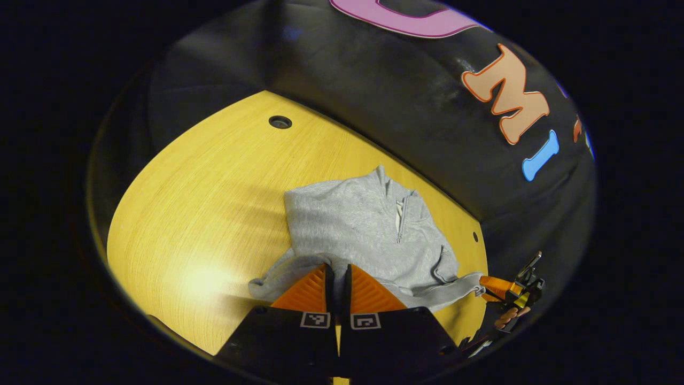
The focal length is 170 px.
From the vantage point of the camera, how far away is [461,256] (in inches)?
16.56

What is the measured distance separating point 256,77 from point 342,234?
0.444 metres

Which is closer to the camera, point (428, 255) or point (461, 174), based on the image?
point (428, 255)

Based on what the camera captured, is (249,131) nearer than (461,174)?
Yes

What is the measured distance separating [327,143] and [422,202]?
0.874 ft

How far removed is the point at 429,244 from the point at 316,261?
0.266 m

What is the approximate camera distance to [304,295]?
0.088m

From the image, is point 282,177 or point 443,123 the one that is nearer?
point 282,177

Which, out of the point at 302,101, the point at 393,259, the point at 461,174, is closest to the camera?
the point at 393,259

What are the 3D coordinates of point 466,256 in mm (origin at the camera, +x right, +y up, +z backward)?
(431, -243, -437)

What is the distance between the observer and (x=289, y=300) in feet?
0.267

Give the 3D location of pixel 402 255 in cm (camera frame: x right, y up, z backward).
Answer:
(10.6, -12.1, -27.0)

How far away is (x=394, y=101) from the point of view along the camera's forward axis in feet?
1.049

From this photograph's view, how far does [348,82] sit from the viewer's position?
0.296 metres

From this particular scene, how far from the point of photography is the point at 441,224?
440 millimetres

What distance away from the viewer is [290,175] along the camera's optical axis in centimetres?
28.1

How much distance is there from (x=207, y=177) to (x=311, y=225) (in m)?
0.183

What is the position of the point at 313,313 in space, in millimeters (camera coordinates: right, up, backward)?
(-14, -67, -65)

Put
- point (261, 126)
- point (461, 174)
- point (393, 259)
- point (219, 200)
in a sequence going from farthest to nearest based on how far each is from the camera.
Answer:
point (461, 174)
point (261, 126)
point (393, 259)
point (219, 200)

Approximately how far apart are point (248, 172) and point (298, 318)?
0.813 ft

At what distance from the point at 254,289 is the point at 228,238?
0.266 feet

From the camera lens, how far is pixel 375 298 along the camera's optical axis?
87mm

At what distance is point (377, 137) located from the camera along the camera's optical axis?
1.365 feet
